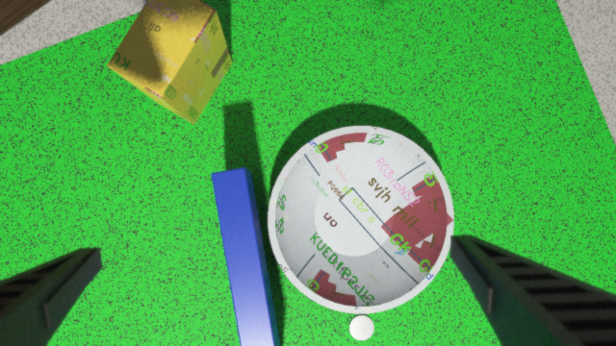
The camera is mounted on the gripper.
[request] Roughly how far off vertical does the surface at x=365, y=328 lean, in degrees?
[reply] 90
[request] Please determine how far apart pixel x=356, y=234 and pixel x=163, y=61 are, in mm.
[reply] 196
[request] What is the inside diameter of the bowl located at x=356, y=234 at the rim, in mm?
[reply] 120
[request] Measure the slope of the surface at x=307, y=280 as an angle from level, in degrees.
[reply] 56
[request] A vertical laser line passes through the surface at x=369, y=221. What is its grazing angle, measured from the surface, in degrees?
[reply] 90
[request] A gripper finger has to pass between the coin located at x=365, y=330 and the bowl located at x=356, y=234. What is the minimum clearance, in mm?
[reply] 31
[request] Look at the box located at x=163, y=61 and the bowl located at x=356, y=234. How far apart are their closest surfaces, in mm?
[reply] 74
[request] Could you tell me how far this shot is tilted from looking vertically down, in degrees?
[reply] 4
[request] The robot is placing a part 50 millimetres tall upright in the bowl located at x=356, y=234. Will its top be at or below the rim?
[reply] no
